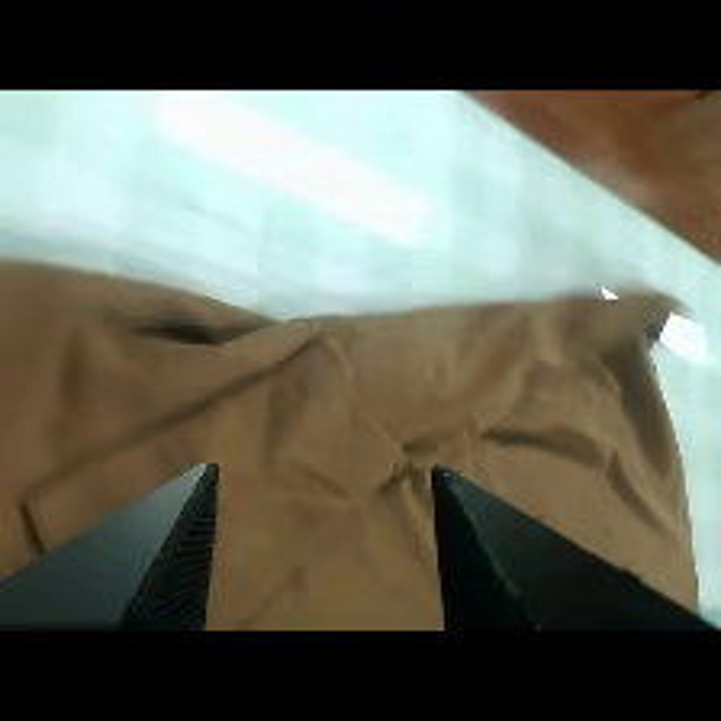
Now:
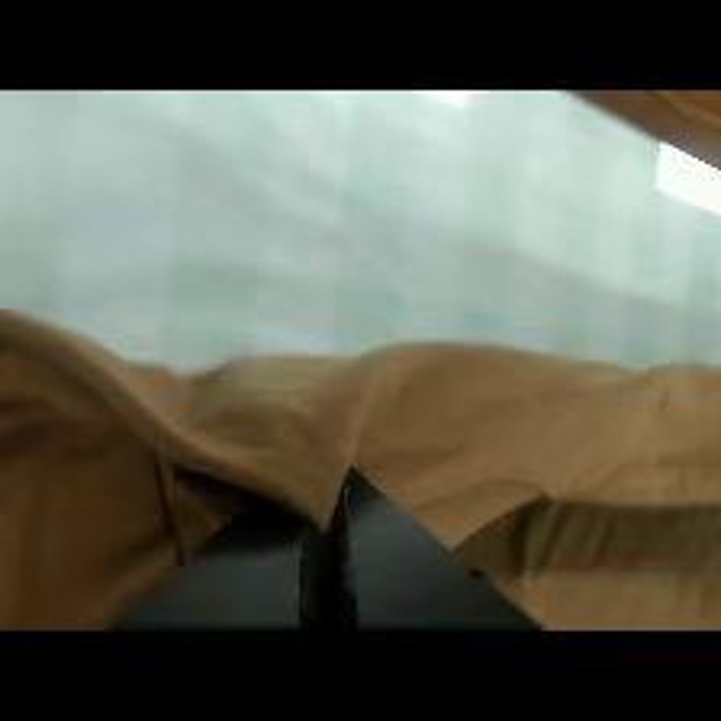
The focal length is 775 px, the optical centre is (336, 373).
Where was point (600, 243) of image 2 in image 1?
[486, 202]
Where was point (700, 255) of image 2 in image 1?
[577, 236]
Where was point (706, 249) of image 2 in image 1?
[583, 233]
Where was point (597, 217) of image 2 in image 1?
[482, 182]
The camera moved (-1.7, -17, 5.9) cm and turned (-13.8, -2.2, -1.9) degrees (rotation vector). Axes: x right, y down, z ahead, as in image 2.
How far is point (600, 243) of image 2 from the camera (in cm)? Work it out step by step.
In image 1: (486, 202)
Lens distortion: small
With the camera's turn undone = (486, 202) rotated by (13.8, 2.2, 1.9) degrees = (541, -5)
Parallax in y = -5 - 243 = -248 px
Pixels from centre = -5 - 373 = -378 px
Depth = (focal length × move down - pixels from centre × move ahead) / parallax = (775 × (-17) - (-378) × 5.9) / (-248) = (-13175 - (-2230.2)) / (-248) = -10944.8 / (-248) = 44.1 cm
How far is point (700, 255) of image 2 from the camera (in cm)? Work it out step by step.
In image 1: (577, 236)
Lens distortion: small
With the camera's turn undone = (577, 236) rotated by (13.8, 2.2, 1.9) degrees = (638, 37)
Parallax in y = 37 - 255 = -218 px
Pixels from centre = 37 - 373 = -336 px
Depth = (focal length × move down - pixels from centre × move ahead) / parallax = (775 × (-17) - (-336) × 5.9) / (-218) = (-13175 - (-1982.4)) / (-218) = -11192.6 / (-218) = 51.3 cm
